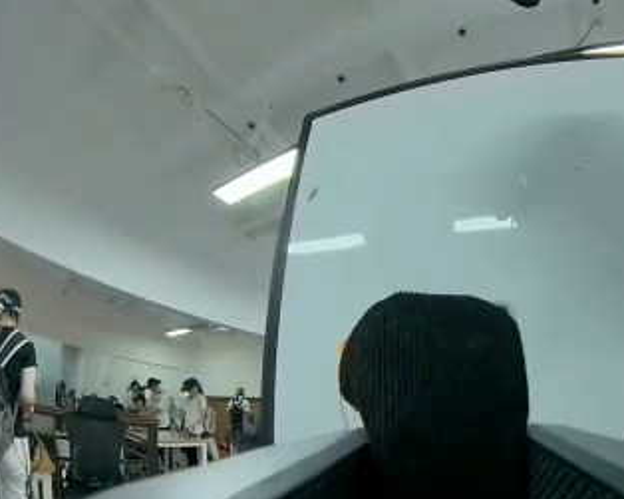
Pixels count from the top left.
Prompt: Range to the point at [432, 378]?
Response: 3.3 inches

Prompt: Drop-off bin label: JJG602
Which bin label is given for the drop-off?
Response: The drop-off bin label is JJG602.

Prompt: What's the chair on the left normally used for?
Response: Sitting on

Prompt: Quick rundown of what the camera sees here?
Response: A large framed white panel fills the right side, with a dark ribbed object in front of it and grey bars along the bottom edge. On the left is a big indoor room with several people standing around, tables and an office-style chair. Bright lights are mounted on the pale ceiling.

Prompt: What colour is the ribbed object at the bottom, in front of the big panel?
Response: The ribbed object is black.

